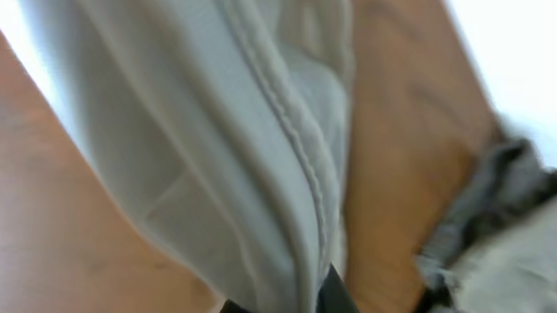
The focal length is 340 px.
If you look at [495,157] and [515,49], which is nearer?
[515,49]

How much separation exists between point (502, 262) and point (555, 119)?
188mm

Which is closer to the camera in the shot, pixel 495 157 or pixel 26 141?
pixel 26 141

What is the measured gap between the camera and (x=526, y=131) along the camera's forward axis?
43.7 centimetres

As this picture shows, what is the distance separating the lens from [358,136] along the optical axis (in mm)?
312

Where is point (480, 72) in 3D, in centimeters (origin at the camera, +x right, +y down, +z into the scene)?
(24.8, -10.3, 41.1)

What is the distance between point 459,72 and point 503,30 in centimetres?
6.0

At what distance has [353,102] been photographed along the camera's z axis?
304 millimetres

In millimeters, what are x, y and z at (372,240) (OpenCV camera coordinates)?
(95, 85, 339)

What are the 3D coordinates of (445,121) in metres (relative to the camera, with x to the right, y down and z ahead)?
(0.194, -0.040, 0.389)

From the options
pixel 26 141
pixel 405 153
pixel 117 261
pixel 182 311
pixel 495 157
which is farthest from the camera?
pixel 495 157

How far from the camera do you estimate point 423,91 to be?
0.360m

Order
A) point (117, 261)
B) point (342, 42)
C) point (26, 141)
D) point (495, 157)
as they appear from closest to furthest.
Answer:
point (26, 141), point (117, 261), point (342, 42), point (495, 157)

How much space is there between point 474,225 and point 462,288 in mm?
79

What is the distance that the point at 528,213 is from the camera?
0.367m

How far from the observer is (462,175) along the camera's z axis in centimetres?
42.2

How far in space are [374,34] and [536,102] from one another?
0.239m

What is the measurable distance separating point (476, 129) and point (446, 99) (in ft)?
0.276

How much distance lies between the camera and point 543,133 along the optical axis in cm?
42.2

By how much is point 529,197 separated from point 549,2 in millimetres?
211

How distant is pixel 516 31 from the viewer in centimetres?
34.3

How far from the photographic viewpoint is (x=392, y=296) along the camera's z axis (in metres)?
0.367
